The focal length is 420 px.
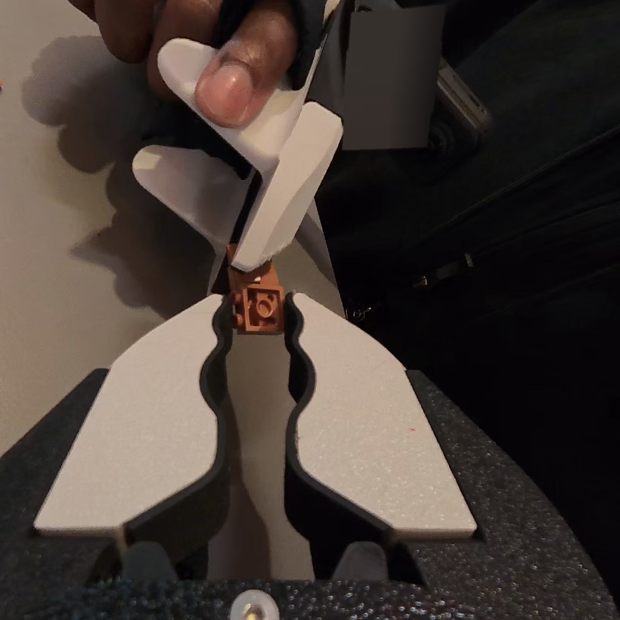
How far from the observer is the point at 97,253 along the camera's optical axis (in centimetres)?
16.0

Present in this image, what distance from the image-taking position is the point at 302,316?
11.3 cm

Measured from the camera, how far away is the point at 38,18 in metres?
0.197

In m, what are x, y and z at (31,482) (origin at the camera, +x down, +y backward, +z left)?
(0.029, -0.062, 0.046)

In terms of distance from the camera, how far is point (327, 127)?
0.441 ft

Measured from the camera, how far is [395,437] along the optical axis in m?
0.078

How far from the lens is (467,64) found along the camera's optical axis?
283 millimetres

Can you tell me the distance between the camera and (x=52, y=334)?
0.133 metres

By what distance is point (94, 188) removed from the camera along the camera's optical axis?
0.174 m

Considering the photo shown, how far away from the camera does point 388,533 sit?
6.2 cm

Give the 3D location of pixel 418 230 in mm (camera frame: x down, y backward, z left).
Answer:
(-47, -269, -64)

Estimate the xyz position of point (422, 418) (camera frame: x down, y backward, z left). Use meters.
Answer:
(0.022, -0.084, -0.021)
